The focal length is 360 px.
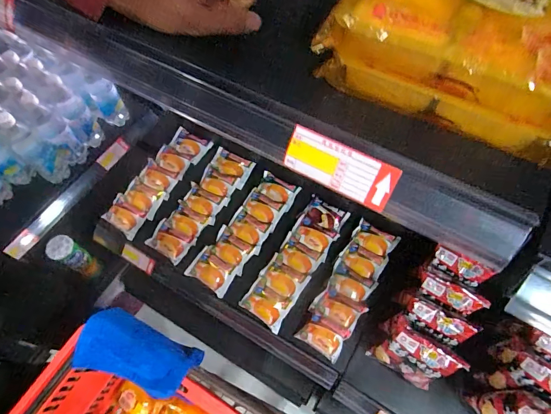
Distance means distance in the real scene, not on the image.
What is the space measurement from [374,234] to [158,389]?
1.826ft

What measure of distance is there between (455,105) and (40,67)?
2.847 feet

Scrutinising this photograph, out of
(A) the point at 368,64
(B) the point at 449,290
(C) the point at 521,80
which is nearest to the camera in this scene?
(C) the point at 521,80

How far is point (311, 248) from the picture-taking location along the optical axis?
83.0 cm

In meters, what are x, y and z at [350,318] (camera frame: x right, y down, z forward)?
(0.157, 0.232, 0.755)

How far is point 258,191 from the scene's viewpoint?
89.2 centimetres

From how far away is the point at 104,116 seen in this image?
0.954 meters

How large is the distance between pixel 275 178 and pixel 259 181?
0.140 feet

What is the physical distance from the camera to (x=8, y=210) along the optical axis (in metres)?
0.893

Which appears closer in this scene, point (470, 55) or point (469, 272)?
point (470, 55)

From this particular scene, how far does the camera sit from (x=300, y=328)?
76.7 cm

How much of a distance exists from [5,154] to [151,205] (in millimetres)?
340

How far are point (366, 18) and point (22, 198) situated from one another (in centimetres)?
95.2

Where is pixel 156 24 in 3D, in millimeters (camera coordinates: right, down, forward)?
(-111, -169, 335)

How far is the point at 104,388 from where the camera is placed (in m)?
0.629

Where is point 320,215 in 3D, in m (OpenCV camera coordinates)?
(0.108, 0.019, 0.868)

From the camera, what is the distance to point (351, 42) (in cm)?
25.6

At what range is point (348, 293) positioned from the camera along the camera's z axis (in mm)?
782

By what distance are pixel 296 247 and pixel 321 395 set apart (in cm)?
46.2

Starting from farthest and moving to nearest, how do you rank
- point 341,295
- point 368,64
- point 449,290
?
point 341,295, point 449,290, point 368,64

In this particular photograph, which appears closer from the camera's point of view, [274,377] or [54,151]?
[54,151]

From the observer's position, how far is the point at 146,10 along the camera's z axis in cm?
32.9

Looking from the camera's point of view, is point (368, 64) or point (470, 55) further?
point (368, 64)
